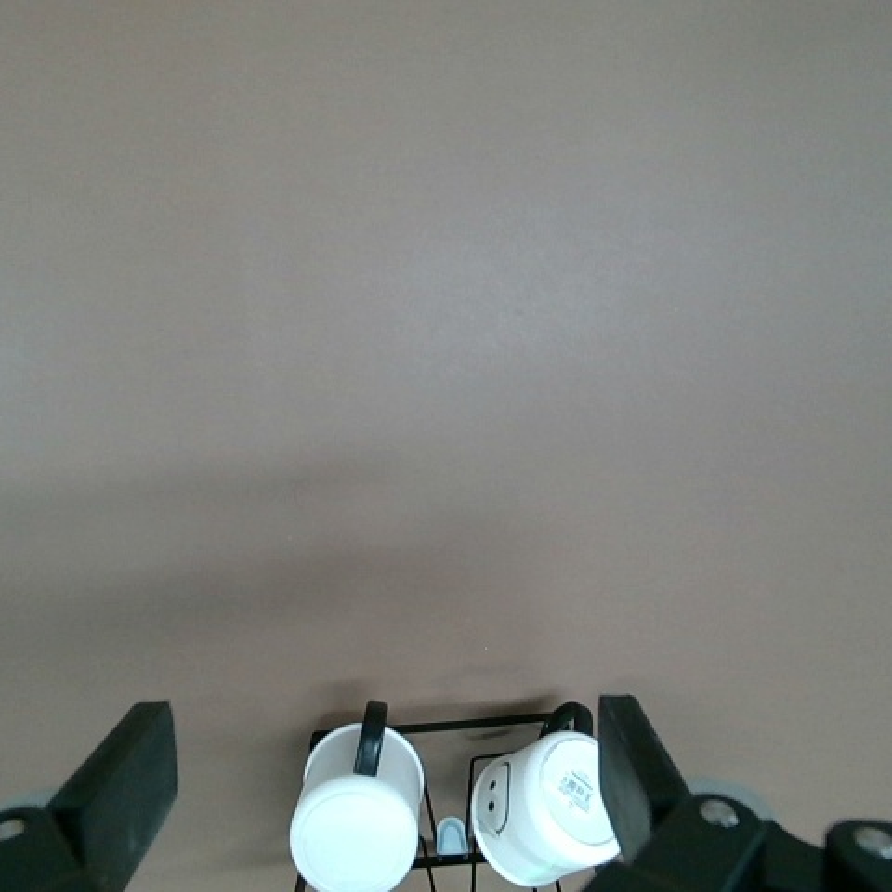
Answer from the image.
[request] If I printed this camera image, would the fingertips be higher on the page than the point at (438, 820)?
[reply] yes
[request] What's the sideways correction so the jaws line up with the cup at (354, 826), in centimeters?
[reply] 4.1cm left
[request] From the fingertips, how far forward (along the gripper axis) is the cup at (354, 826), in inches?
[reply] ~11.5in
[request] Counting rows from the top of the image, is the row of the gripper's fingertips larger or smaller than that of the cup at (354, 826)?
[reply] smaller
